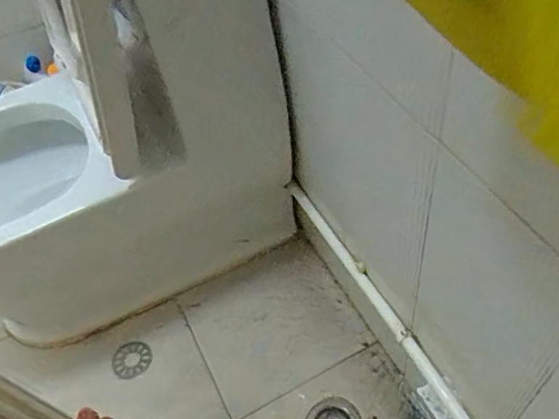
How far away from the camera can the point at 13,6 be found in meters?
1.26

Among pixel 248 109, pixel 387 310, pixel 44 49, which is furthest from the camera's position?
pixel 44 49

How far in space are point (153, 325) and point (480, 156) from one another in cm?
82.9

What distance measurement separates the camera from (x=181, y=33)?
0.89 metres

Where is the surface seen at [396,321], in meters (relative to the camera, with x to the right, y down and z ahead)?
(0.186, 0.178, 0.798)

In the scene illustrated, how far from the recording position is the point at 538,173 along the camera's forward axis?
0.38 metres

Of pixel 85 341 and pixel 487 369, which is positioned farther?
pixel 85 341

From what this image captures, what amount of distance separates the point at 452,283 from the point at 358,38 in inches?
11.51

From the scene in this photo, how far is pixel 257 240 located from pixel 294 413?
354 millimetres

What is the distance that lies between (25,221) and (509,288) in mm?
717

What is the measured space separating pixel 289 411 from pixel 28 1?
1076 mm

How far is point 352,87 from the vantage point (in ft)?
2.05

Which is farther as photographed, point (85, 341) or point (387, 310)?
point (85, 341)

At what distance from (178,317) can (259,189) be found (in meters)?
0.32

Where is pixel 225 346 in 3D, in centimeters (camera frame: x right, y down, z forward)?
(-10.7, 27.4, 103.0)

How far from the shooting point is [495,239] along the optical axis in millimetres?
468

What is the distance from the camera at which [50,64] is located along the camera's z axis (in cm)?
130.3

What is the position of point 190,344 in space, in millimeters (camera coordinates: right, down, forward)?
(-178, 272, 1046)

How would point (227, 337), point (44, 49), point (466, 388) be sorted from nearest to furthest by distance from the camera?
point (466, 388), point (227, 337), point (44, 49)

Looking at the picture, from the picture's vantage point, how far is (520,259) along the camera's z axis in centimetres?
43.4

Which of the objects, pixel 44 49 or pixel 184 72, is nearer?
pixel 184 72

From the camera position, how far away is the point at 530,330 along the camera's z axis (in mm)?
470

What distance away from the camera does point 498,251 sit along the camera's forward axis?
0.47 metres
